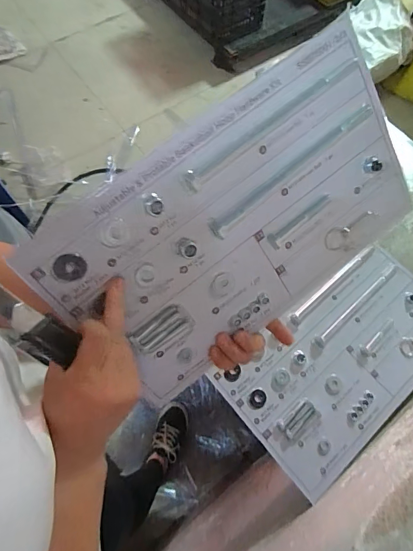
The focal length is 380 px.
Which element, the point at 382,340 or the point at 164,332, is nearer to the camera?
the point at 164,332

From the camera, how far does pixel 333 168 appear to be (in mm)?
418

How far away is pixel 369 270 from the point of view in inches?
27.75

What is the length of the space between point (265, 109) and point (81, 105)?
2.076m

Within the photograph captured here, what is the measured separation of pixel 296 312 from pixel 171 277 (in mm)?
338

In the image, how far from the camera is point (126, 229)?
36.4 cm

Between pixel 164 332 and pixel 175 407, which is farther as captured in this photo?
pixel 175 407

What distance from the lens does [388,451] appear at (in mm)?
527

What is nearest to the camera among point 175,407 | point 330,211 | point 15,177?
point 330,211

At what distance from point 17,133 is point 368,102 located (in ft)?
7.224

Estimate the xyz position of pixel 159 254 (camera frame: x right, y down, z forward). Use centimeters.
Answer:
(-4.8, -2.2, 38.4)

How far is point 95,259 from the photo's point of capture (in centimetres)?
36.2

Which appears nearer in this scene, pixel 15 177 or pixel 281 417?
pixel 281 417

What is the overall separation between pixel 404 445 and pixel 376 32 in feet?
6.981

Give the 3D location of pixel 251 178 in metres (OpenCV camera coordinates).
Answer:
(0.048, -0.103, 0.391)

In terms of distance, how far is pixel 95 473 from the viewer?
35.5 centimetres

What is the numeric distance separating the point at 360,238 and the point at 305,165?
0.409ft

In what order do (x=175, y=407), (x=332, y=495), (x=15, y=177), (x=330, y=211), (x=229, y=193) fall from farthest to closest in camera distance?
(x=15, y=177)
(x=175, y=407)
(x=332, y=495)
(x=330, y=211)
(x=229, y=193)

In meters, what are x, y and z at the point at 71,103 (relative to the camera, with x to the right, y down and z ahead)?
(-0.779, -0.993, 2.138)

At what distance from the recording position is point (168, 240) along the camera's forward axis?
0.383m

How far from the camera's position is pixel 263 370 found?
63.3 centimetres

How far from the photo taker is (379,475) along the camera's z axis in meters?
0.483

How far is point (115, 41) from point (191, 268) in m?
2.666
